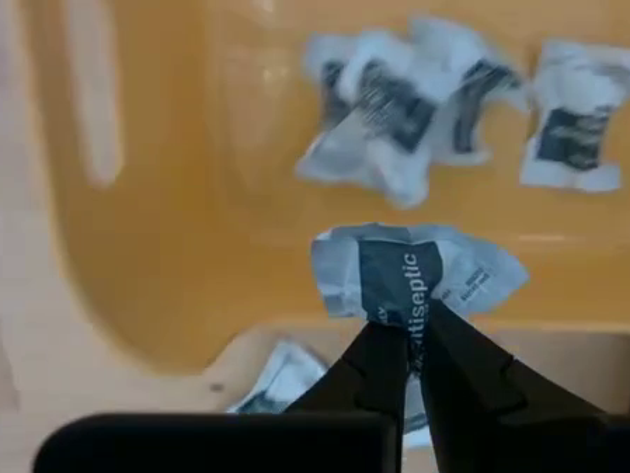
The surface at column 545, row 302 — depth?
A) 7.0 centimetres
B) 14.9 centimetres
B) 14.9 centimetres

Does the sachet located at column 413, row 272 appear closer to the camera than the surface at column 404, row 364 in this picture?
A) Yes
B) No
B) No

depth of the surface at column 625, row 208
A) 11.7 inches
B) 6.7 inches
B) 6.7 inches

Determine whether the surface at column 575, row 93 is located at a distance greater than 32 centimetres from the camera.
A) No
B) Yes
A) No

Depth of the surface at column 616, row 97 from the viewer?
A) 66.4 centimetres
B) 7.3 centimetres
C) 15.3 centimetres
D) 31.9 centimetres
C) 15.3 centimetres

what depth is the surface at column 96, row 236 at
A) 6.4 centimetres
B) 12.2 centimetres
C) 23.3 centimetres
B) 12.2 centimetres

